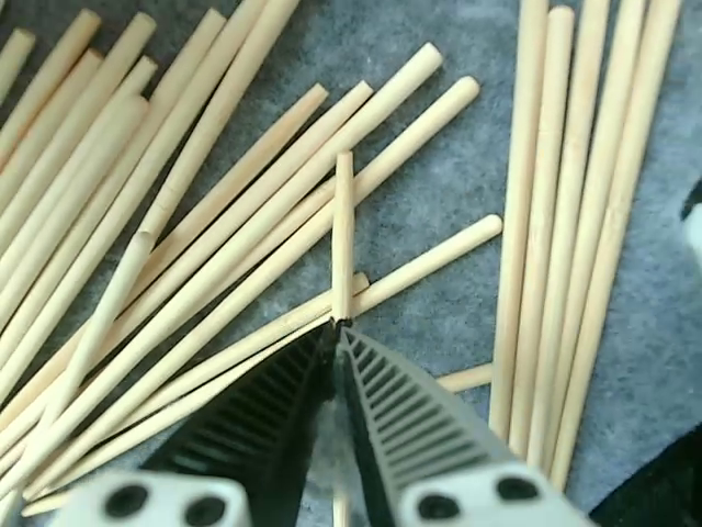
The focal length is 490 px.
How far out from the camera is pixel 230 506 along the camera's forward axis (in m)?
0.073

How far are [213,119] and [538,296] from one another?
96mm

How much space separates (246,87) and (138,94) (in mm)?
27

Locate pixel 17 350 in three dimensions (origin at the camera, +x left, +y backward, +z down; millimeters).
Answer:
(103, -153, 27)

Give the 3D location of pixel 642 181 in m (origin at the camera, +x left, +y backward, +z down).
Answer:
(-0.072, -0.123, -0.020)

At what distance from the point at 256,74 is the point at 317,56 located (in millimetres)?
16

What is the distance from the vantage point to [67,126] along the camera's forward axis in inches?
4.95

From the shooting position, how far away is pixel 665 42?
0.108m

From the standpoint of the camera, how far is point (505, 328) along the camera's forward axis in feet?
0.455

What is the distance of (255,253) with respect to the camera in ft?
0.446

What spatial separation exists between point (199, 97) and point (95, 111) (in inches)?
1.06

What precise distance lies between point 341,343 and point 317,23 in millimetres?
77

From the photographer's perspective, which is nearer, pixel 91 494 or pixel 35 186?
pixel 91 494

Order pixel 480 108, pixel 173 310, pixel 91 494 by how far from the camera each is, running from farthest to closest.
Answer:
pixel 173 310 > pixel 480 108 > pixel 91 494

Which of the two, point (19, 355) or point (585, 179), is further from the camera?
point (19, 355)

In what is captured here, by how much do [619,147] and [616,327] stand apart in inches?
2.01

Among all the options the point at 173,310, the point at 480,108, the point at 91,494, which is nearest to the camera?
the point at 91,494

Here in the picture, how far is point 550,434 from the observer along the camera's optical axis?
0.500 feet

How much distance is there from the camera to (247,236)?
133mm

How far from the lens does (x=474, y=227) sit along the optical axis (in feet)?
0.424

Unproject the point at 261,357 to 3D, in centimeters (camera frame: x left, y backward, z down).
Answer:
(2.7, -14.9, 2.8)

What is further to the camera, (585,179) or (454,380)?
(454,380)

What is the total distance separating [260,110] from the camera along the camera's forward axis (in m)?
0.124
